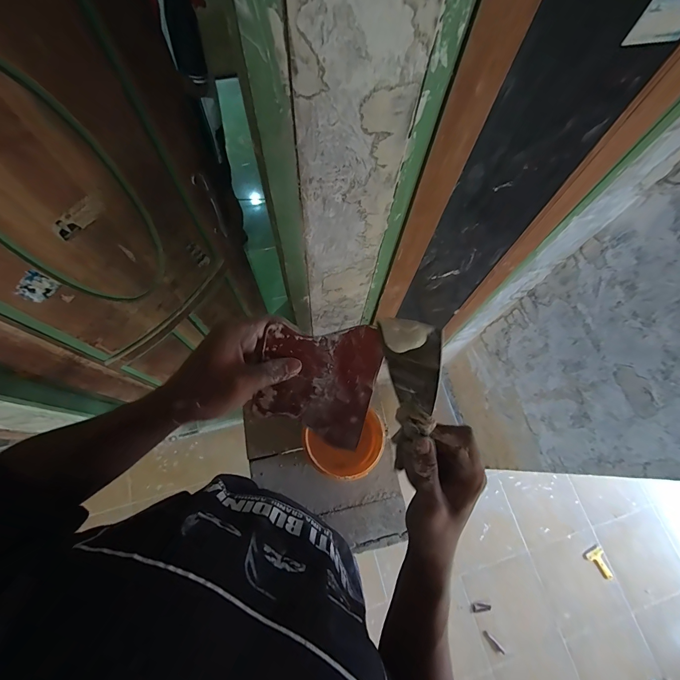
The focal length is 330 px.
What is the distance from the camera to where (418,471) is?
0.268 m

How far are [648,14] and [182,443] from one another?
2000 millimetres

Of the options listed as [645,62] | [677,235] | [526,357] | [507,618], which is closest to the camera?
[645,62]

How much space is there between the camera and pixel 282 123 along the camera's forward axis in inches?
14.69

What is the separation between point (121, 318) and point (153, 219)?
335 millimetres

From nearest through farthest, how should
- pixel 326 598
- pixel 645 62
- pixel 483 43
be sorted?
1. pixel 326 598
2. pixel 483 43
3. pixel 645 62

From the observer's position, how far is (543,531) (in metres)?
1.702

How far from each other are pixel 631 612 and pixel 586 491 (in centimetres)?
52.2

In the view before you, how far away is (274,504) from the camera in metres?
0.375

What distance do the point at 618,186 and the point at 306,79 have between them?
2.216 feet

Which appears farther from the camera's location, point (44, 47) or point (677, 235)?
point (677, 235)

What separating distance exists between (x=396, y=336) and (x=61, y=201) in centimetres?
85.0

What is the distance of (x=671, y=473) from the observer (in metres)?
0.792

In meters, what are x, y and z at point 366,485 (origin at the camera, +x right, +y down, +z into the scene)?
(0.062, 0.339, 0.762)

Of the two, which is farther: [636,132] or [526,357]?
[526,357]

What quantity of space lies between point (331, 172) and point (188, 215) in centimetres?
73.5

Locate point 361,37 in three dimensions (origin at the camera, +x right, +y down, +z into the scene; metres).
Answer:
(0.020, -0.289, 0.313)

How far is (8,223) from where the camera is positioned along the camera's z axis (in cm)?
64.5

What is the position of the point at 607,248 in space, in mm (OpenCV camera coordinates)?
(662, -227, 812)

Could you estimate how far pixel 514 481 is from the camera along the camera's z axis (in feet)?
5.768

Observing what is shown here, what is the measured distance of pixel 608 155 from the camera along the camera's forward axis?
56.6 cm

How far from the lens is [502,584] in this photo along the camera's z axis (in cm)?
160.7

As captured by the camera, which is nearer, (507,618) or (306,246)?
(306,246)
